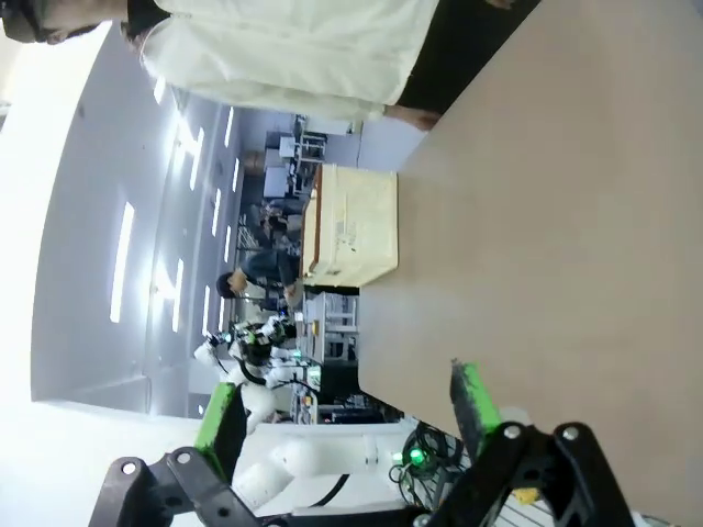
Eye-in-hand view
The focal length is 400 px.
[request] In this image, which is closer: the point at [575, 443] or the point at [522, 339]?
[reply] The point at [575, 443]
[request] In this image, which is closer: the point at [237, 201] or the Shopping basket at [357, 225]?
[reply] The Shopping basket at [357, 225]
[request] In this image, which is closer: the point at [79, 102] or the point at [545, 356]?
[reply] The point at [545, 356]
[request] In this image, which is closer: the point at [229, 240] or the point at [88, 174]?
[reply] The point at [88, 174]
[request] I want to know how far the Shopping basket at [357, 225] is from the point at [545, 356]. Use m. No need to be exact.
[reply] About 0.6 meters
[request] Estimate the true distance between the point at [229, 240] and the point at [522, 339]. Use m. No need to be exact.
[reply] About 4.6 meters
